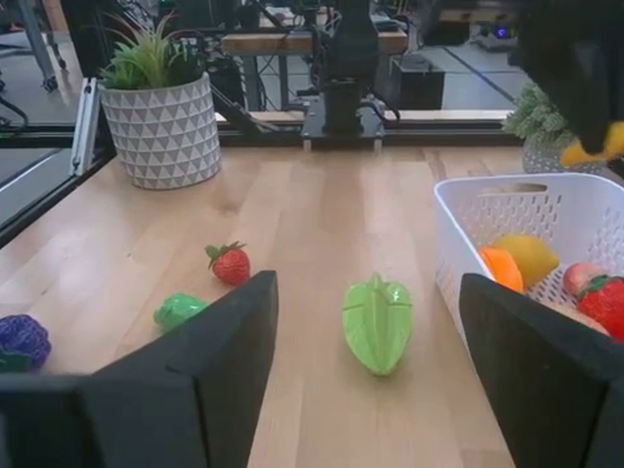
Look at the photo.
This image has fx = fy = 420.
How far is the lemon at x=536, y=259 from where the fingertips are? (in cm) Tell me briefly. Something like 27.1 centimetres.
Lateral shift needed to align the end effector with the strawberry at x=230, y=260? (in cm) Tell me briefly. 9.5 centimetres left.
Should you shift left or right to be lined up with the light green toy vegetable at x=377, y=323? Answer in a sentence. It's right for the light green toy vegetable at x=377, y=323.
